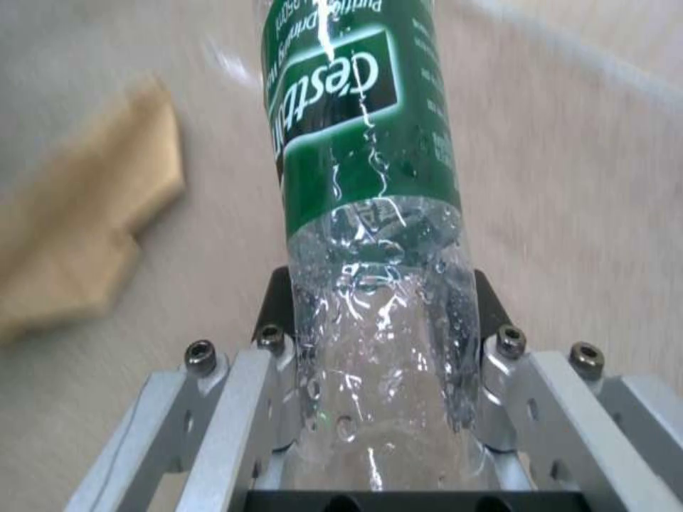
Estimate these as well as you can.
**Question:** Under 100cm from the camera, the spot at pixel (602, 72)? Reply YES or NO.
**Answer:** YES

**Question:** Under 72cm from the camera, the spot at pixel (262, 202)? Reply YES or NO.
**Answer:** YES

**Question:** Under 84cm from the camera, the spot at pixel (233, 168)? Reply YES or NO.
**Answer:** YES

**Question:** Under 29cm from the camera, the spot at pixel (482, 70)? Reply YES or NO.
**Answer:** NO

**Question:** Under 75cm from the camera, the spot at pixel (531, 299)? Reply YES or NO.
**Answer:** YES

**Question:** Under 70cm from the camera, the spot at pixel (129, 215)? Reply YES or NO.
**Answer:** YES

